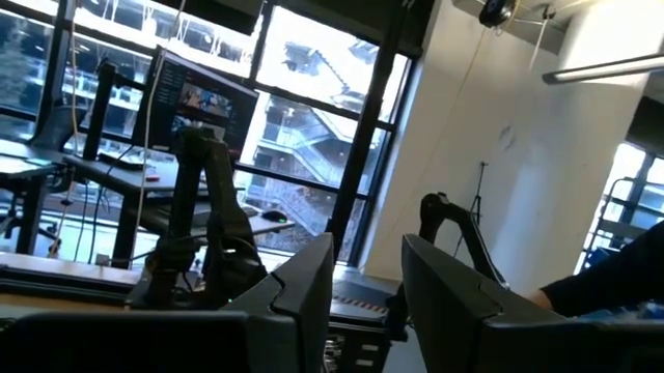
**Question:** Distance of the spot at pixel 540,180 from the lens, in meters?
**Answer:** 3.17 m.

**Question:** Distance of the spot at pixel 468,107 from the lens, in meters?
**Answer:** 3.32 m.

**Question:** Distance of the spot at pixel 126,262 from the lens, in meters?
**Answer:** 1.24 m.

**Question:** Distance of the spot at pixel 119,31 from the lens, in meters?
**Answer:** 3.14 m.

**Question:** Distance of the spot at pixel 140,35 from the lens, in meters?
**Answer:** 3.18 m.

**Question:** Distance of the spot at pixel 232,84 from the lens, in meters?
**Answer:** 1.58 m.

